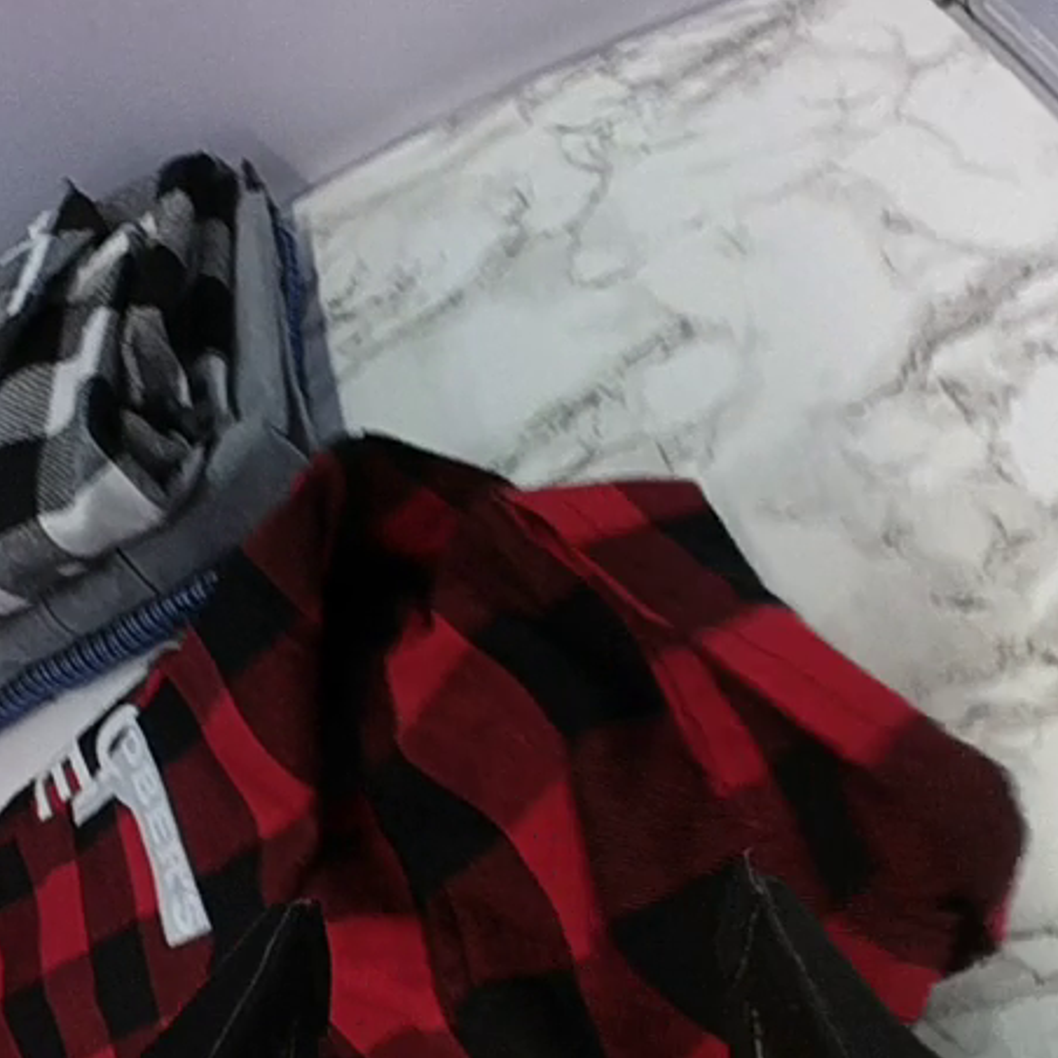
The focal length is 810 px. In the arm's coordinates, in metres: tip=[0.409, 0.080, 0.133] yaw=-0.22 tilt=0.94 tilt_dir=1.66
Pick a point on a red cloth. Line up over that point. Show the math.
Red cloth: at (476, 715)
Going straight down, the gripper lands at: (656, 906)
Gap right in the picture ≈ -0.045 m
Gap up in the picture ≈ 0.051 m
Picture right, in the arm's axes = (cos(yaw), sin(yaw)) = (cos(-0.22), sin(-0.22)) = (0.976, -0.218)
Picture up, in the arm's axes = (-sin(yaw), cos(yaw)) = (0.218, 0.976)
Move = gap right × picture right + gap up × picture up = -0.045 × (0.976, -0.218) + 0.051 × (0.218, 0.976) = (-0.033, 0.060) m
Target = tip + move = (0.409, 0.080) + (-0.033, 0.060) = (0.376, 0.140) m
Distance to move = √((-0.033)² + 0.060²) = 0.068 m
Already lined up (within 0.02 m)? 0.068 ≥ 0.02, so no
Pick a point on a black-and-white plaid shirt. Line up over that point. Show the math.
Black-and-white plaid shirt: at (33, 434)
Going straight down, the gripper lands at: (656, 906)
Gap right in the picture ≈ -0.188 m
Gap up in the picture ≈ 0.142 m
Picture right, in the arm's axes = (cos(yaw), sin(yaw)) = (cos(-0.22), sin(-0.22)) = (0.976, -0.218)
Picture up, in the arm's axes = (-sin(yaw), cos(yaw)) = (0.218, 0.976)
Move = gap right × picture right + gap up × picture up = -0.188 × (0.976, -0.218) + 0.142 × (0.218, 0.976) = (-0.153, 0.180) m
Target = tip + move = (0.409, 0.080) + (-0.153, 0.180) = (0.256, 0.260) m
Distance to move = √((-0.153)² + 0.180²) = 0.236 m
Already lined up (within 0.02 m)? 0.236 ≥ 0.02, so no
